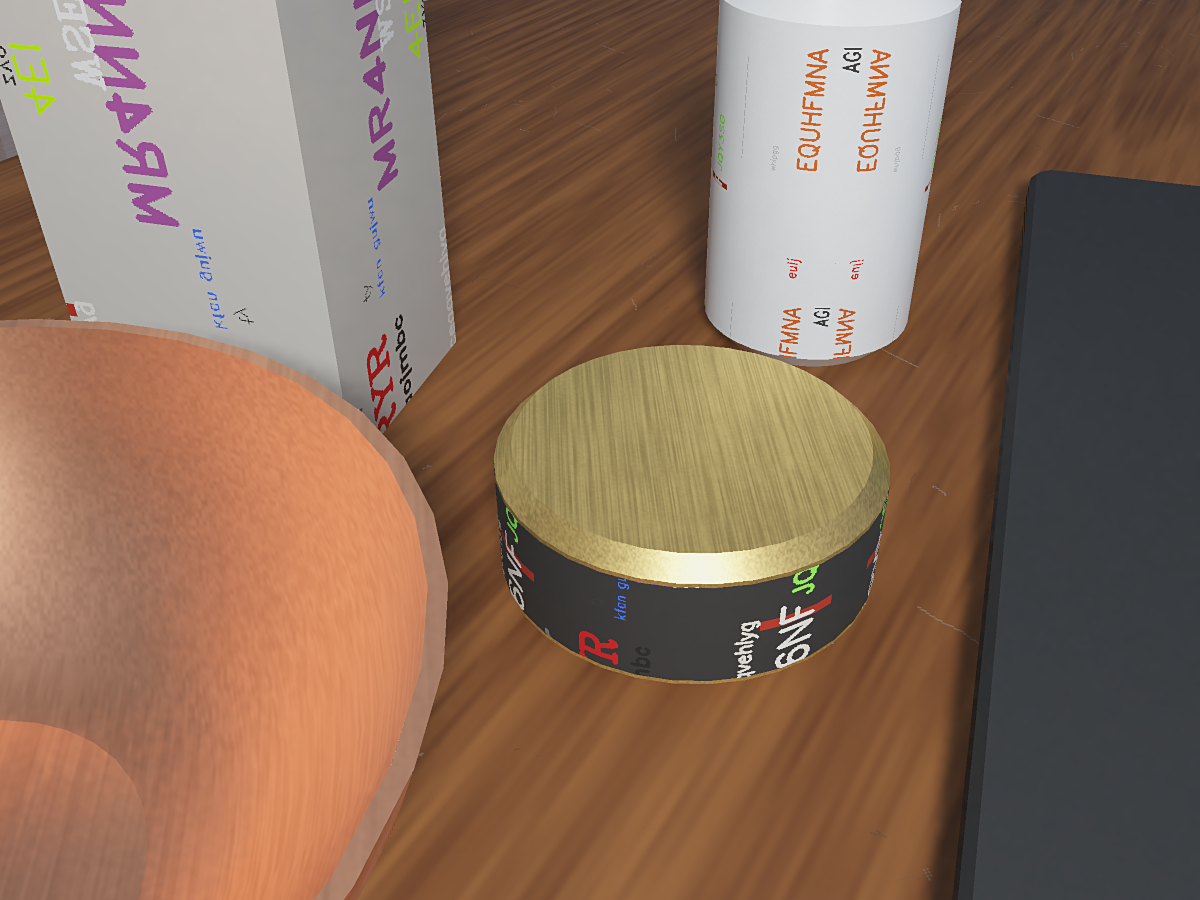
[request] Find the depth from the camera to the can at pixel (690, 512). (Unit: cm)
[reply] That's 22.2 cm.
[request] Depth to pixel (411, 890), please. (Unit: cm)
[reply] Pixel (411, 890) sits about 19.5 cm away.
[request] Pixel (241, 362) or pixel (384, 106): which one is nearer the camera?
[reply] Pixel (241, 362) is closer to the camera.
